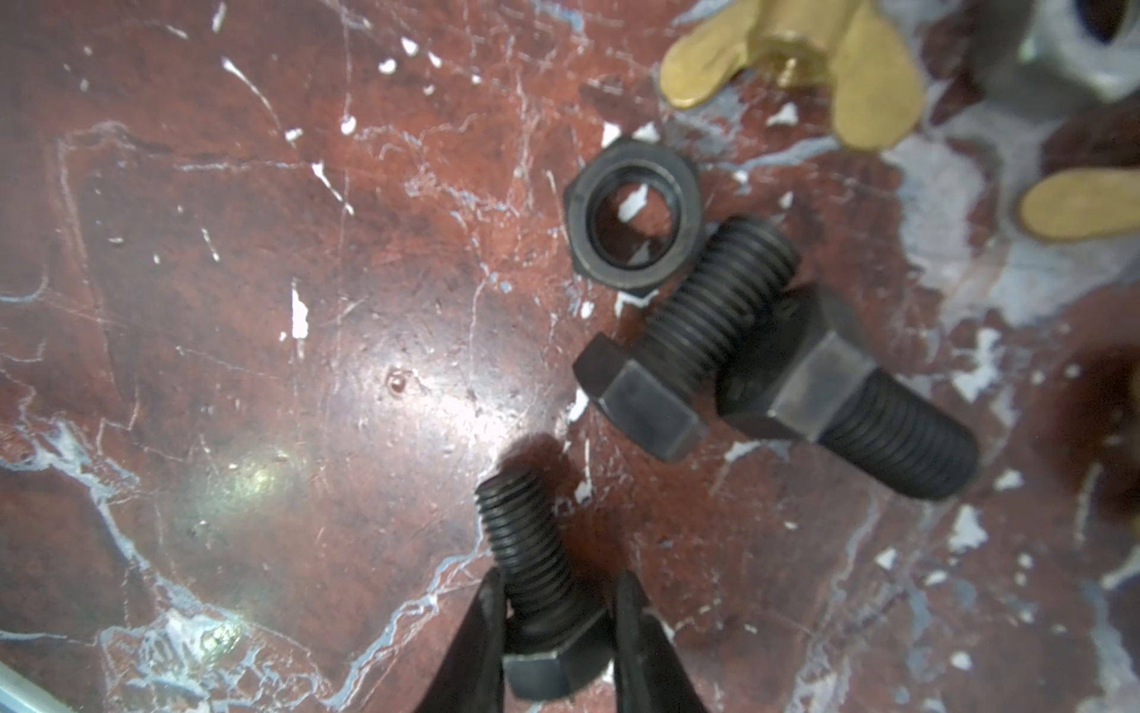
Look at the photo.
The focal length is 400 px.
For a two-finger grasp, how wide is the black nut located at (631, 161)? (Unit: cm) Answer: 2.3 cm.
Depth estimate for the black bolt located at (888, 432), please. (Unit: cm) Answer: 6.5 cm.
